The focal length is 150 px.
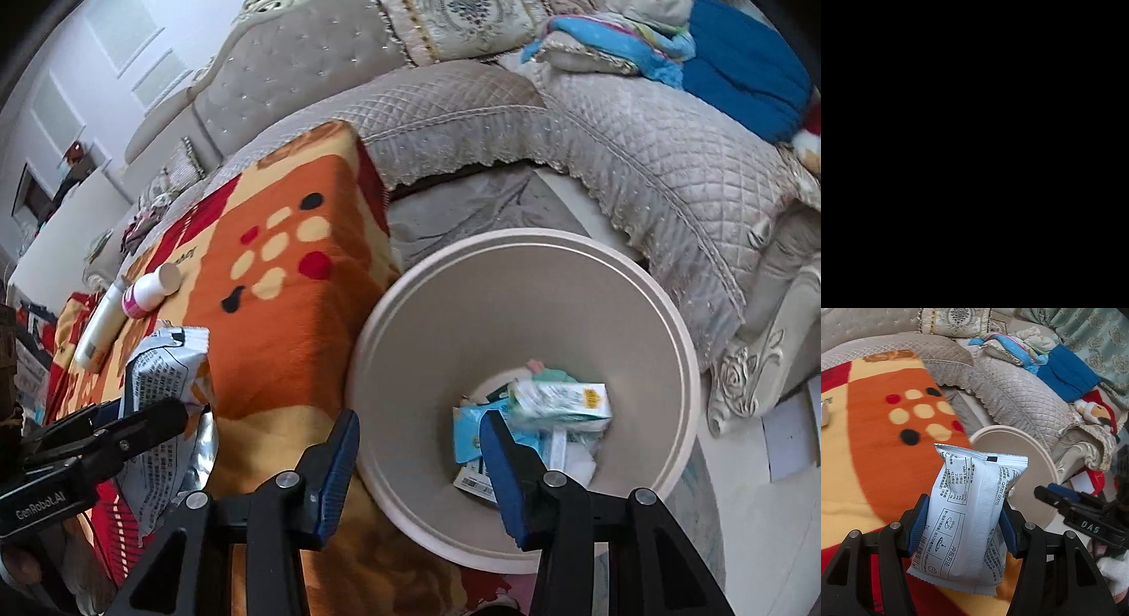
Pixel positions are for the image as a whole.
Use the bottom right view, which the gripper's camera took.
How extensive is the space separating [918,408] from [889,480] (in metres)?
0.129

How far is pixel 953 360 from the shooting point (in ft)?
2.763

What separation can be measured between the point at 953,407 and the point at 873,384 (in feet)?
2.677

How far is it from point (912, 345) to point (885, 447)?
0.936 m

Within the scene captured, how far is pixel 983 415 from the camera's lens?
3.357ft

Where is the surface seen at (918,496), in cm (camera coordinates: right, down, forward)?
(-6.1, 3.7, 14.8)

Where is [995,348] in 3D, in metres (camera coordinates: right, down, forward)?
(0.154, -0.753, 0.754)

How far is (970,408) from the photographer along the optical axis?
1.036 metres

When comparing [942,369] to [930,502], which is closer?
[930,502]

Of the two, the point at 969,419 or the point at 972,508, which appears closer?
the point at 972,508

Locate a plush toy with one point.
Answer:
(1094, 412)

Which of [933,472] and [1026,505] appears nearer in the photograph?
[933,472]

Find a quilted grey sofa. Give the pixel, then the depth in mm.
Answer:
(1011, 386), 738 mm

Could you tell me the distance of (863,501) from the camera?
0.121 metres

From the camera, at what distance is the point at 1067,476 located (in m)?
0.679

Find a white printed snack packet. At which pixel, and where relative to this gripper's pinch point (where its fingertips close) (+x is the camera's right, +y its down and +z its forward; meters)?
[969,509], offset (0.008, -0.005, -0.041)

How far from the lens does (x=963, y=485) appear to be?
0.328ft

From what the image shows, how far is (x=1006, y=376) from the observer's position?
76.1cm

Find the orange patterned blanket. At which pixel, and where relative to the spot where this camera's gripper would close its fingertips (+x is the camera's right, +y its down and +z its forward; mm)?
(845, 455), offset (-157, -45, 6)

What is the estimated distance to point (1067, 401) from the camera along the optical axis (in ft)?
2.500

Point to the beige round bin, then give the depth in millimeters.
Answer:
(1030, 450), 390 millimeters

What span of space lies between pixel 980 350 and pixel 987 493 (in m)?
1.191
